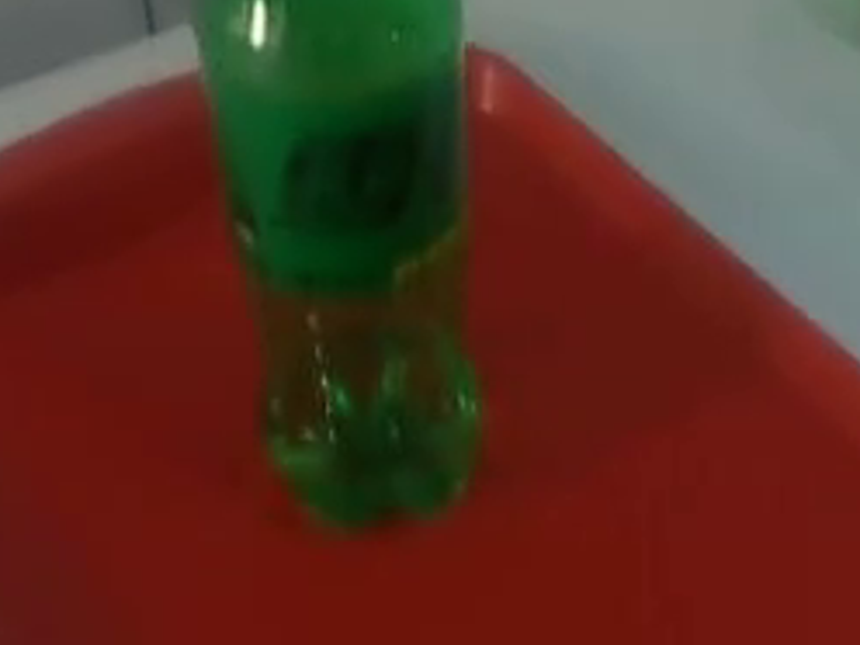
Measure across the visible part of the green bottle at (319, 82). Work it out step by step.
Physical span ≈ 5.8 cm
Edges: (208, 93), (464, 70)
Span in pixels = √((464 - 208)² + (93 - 70)²) = 257 px
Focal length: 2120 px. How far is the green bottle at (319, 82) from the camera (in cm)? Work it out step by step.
Depth = focal length · physical span / span in pixels = 2120 · 5.8 / 257 = 47.8 cm
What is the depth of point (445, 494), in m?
0.584
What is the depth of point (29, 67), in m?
0.767
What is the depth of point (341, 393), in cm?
55.1
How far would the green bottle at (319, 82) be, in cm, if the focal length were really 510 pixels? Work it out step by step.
Depth = focal length · physical span / span in pixels = 510 · 5.8 / 257 = 11.5 cm
